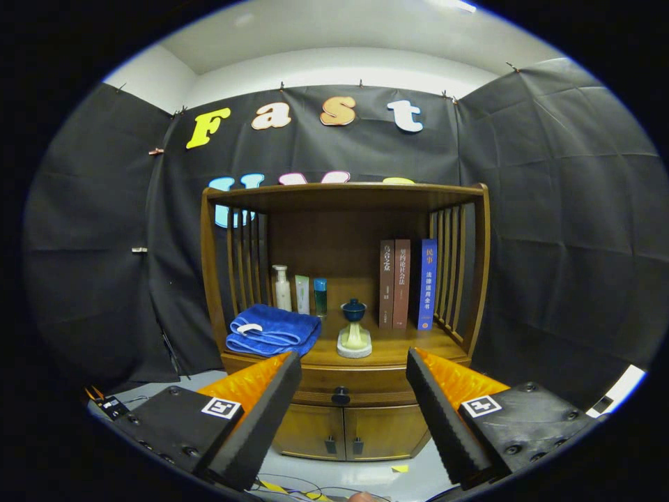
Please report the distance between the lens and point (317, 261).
About 729 mm
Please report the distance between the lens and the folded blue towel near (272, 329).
About 446 mm
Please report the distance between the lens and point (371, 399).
About 353 mm
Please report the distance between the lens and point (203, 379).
About 1046 mm
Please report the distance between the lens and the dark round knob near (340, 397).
About 332 mm
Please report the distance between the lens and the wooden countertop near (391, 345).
About 460 mm
